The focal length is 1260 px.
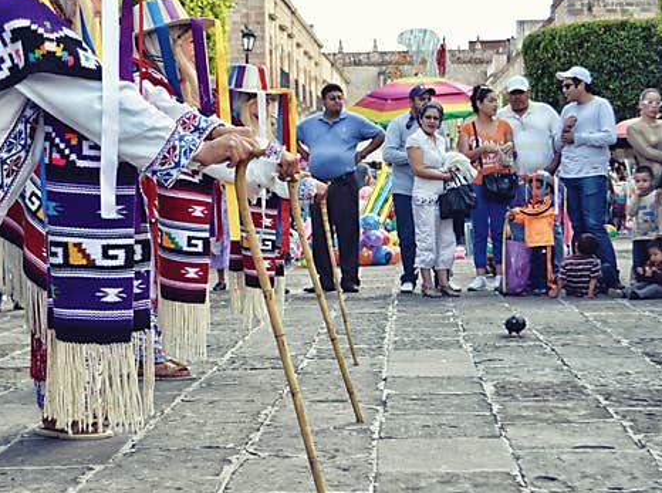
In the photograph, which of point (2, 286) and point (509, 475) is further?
point (2, 286)

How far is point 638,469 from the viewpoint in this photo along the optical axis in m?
4.58

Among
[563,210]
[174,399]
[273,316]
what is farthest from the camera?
[563,210]

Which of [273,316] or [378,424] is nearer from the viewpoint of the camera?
[273,316]

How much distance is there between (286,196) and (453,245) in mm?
5683

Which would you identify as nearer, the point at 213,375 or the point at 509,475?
the point at 509,475

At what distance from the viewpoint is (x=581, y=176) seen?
39.7ft

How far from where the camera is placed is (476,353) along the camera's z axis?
806 centimetres

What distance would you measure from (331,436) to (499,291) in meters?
7.63

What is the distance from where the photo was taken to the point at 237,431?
17.9 feet

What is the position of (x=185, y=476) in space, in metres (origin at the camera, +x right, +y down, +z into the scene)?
(-0.53, 0.84, 4.56)

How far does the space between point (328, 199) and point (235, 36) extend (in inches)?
1724

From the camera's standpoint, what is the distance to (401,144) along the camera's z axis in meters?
12.7

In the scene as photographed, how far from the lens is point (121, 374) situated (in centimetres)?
448

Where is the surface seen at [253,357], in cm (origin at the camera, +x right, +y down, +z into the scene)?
(-49, 70, 798)

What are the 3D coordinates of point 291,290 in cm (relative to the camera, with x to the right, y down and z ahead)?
(-43, 49, 1391)

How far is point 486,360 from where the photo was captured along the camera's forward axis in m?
7.70

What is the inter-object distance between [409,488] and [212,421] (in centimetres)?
159

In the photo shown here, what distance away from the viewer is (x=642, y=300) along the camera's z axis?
458 inches

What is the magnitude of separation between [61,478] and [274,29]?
56869mm

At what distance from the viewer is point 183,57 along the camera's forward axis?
702 cm

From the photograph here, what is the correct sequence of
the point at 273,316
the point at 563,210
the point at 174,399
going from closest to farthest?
the point at 273,316 < the point at 174,399 < the point at 563,210

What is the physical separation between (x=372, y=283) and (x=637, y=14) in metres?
39.8
